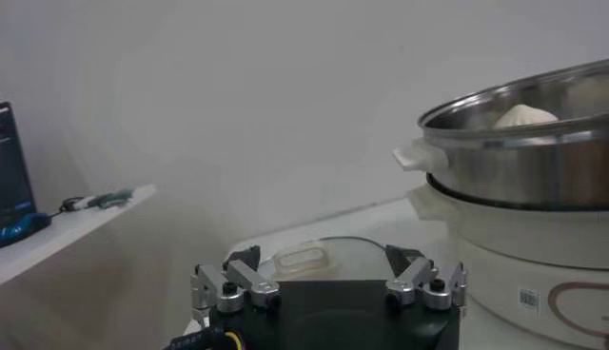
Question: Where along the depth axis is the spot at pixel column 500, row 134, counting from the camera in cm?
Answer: 25.2

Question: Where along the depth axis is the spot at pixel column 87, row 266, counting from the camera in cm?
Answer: 82.6

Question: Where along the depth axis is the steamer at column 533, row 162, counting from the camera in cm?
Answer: 24.3

